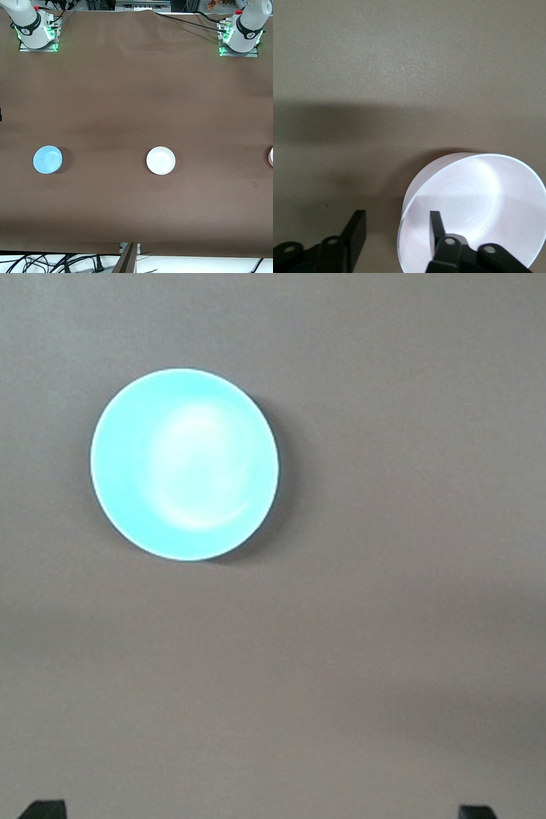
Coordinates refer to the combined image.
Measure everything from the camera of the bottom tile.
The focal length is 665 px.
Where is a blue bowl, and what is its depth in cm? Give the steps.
Position in the image: (183, 465)
Opposite edges: (89, 465), (279, 465)
Size in the image = 279 − 89 = 190 px
Actual size ≈ 12.4 cm
Distance = focal length × actual size ÷ size in the image = 665 × 12.4 ÷ 190 = 43.4 cm
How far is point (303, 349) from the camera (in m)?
0.442
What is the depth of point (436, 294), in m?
0.430
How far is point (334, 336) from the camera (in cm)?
43.9
